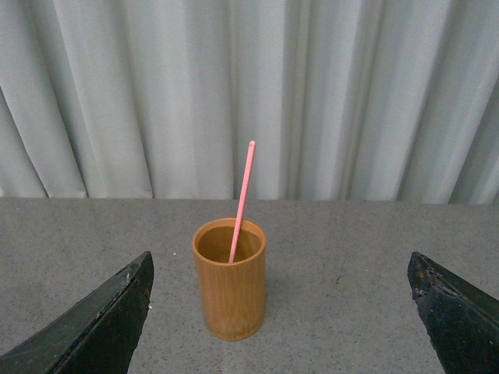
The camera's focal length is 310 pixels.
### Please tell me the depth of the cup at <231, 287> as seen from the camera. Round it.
0.33 meters

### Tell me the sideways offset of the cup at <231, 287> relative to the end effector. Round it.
Left: 0.03 meters

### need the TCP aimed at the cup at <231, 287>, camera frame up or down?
Down

